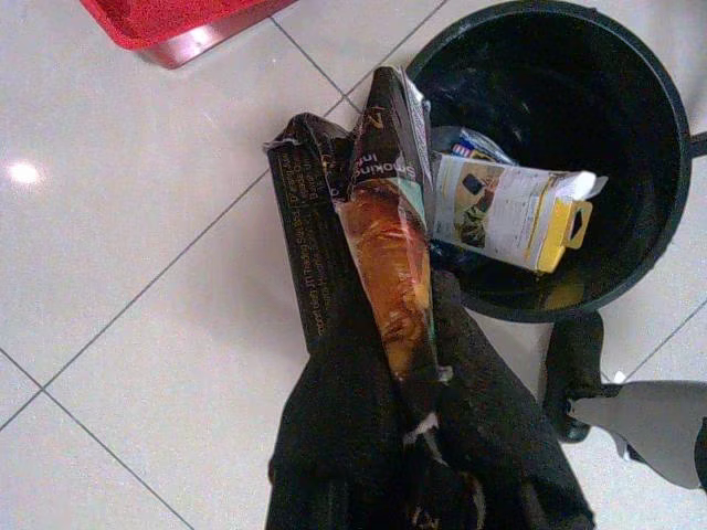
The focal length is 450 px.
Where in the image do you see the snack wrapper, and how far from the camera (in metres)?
(388, 236), 0.074 metres

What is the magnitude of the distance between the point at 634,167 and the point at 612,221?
0.05 m

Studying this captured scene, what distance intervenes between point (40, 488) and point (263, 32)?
26.96 inches

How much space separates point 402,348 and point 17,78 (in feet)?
2.35

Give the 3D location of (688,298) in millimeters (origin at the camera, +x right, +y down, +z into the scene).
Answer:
(476, 46, 632)

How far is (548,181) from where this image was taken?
0.45m

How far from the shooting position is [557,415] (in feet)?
2.00

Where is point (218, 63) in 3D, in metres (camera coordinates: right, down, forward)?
(-0.183, -0.269, 0.585)

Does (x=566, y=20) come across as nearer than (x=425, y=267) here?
No

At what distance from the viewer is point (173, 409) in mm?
604

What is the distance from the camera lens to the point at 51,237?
585mm

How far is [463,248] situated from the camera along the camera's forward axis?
20.95 inches

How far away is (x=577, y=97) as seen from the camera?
0.44 meters

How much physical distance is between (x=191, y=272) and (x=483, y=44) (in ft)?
1.46

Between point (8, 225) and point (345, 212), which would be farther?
point (8, 225)

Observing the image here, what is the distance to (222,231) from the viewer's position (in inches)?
23.58

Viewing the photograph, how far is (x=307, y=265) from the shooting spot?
0.431ft

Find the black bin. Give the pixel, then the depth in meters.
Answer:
(652, 145), 0.388 meters
